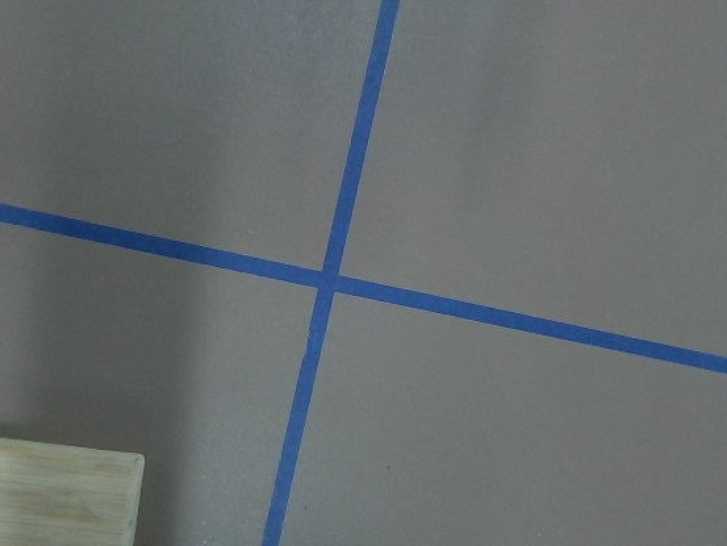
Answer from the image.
Prompt: Please compute the straight-line distance between point column 65, row 188 and point column 726, row 194. Give it in mm. Digits only.
Response: 396

Prompt: Please compute the straight-line distance between point column 170, row 274 and point column 229, row 154. Give it in mm. Digits only.
Response: 76

Prompt: Please compute the straight-line distance between point column 707, row 191 and point column 29, row 530. Give it in mm. Digits only.
Response: 446

